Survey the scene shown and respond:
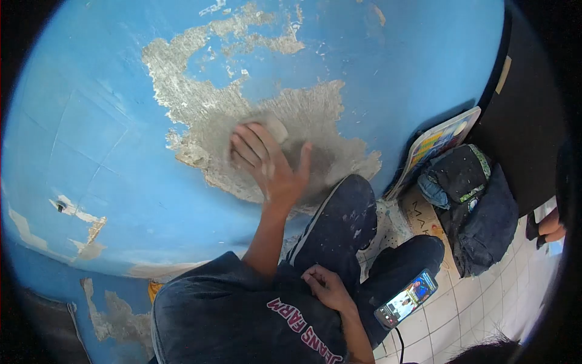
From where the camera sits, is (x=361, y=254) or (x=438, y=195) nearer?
(x=438, y=195)

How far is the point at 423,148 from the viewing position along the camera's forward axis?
0.424 metres

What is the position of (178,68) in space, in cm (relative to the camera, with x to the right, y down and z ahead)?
(-11.3, -12.0, 14.4)

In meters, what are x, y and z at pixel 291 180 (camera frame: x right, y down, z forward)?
(0.008, -0.004, 0.317)

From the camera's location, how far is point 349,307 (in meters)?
0.320

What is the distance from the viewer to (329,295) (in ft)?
1.132

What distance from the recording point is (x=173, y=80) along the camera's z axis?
153 millimetres

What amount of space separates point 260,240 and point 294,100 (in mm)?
272

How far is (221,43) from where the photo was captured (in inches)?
5.53

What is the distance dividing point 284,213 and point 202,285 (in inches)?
7.65

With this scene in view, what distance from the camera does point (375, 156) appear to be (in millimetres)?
474

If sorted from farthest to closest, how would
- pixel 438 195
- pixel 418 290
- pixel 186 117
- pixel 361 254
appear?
1. pixel 361 254
2. pixel 438 195
3. pixel 418 290
4. pixel 186 117

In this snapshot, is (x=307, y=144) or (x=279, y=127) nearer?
(x=279, y=127)

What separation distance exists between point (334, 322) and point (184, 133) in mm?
459

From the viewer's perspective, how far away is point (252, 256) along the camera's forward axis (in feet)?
1.246

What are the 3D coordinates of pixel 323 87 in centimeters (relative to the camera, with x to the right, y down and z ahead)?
(5.2, -13.3, 23.3)

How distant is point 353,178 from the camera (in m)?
0.480

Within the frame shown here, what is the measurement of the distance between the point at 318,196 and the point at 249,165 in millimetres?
315

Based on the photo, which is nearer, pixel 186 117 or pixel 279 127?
pixel 186 117

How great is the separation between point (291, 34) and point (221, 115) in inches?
5.30

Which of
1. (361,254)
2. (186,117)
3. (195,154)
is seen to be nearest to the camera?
(186,117)

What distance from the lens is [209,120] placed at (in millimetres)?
222

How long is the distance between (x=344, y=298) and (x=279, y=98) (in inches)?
15.81
